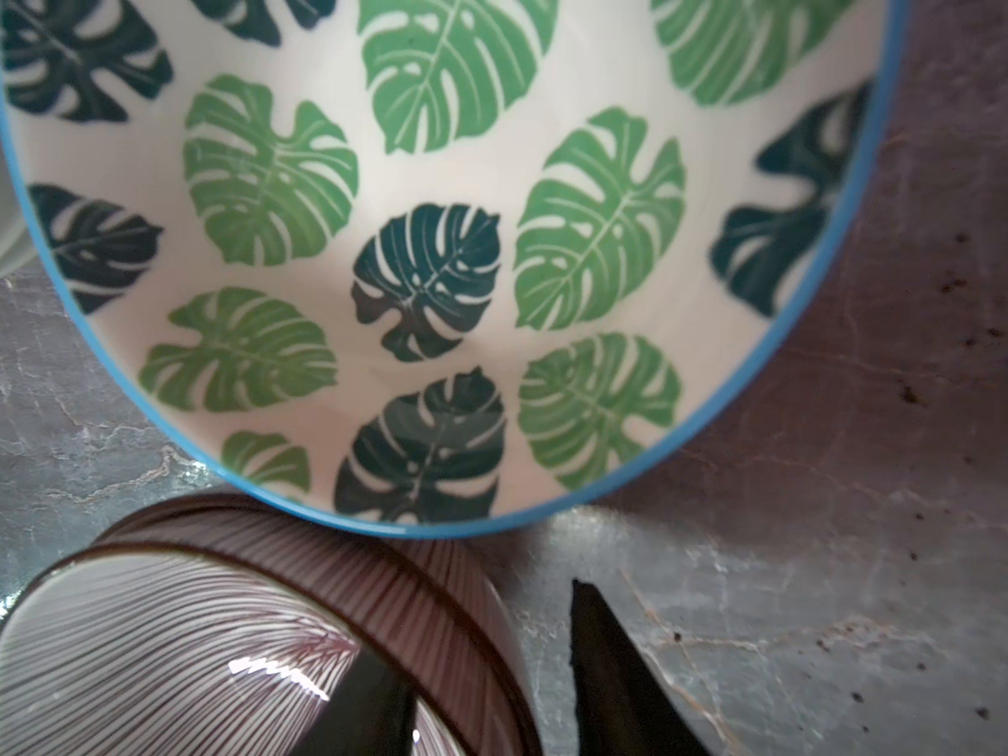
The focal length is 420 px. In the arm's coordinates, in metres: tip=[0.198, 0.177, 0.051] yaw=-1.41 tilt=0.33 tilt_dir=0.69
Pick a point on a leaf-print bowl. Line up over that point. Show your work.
Leaf-print bowl: pixel (436, 247)
Where the gripper would land: (514, 514)
Error right in the picture ~ -0.017 m
Error up in the picture ~ 0.076 m
Picture right, in the arm's axes = (cos(yaw), sin(yaw)) = (cos(-1.41), sin(-1.41)) = (0.160, -0.987)
Picture up, in the arm's axes = (-sin(yaw), cos(yaw)) = (0.987, 0.160)
Move = error right * picture right + error up * picture up = -0.017 * (0.160, -0.987) + 0.076 * (0.987, 0.160) = (0.072, 0.029) m
New position = tip + move = (0.198, 0.177) + (0.072, 0.029) = (0.270, 0.206) m
Length of the move = sqrt(0.072**2 + 0.029**2) = 0.078 m
Already lined up (within 0.02 m)? 0.078 >= 0.02, so no
